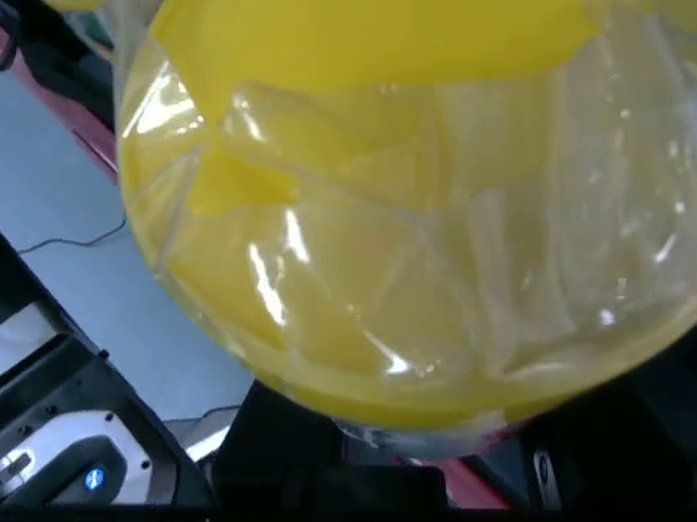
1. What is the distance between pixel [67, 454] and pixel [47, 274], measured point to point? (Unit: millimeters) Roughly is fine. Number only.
1218
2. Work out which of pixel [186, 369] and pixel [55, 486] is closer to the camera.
pixel [55, 486]
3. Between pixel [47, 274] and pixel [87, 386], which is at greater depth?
pixel [47, 274]
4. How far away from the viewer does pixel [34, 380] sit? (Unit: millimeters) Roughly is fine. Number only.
479
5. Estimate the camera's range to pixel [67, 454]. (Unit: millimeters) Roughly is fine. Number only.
447
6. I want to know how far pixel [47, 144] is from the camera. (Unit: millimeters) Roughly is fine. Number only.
1653
